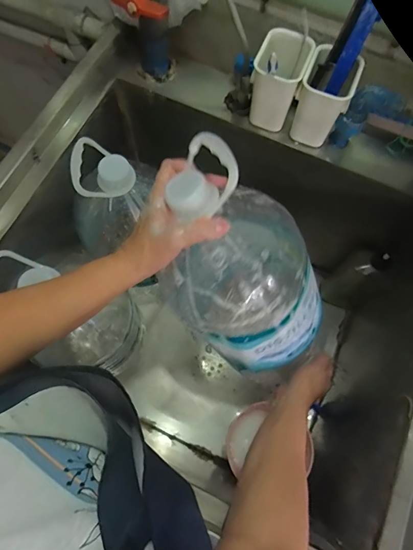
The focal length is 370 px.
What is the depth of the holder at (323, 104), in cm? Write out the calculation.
Edges: (331, 45), (293, 141)
Physical size ≈ 15.6 cm
Size in the image = √((331 - 293)² + (141 - 45)²) = 103 px
Depth = focal length × physical size / size in the image = 370 × 15.6 / 103 = 56.0 cm
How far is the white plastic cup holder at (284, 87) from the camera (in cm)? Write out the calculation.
Edges: (295, 31), (255, 126)
Physical size ≈ 15.7 cm
Size in the image = √((295 - 255)² + (126 - 31)²) = 103 px
Depth = focal length × physical size / size in the image = 370 × 15.7 / 103 = 56.4 cm
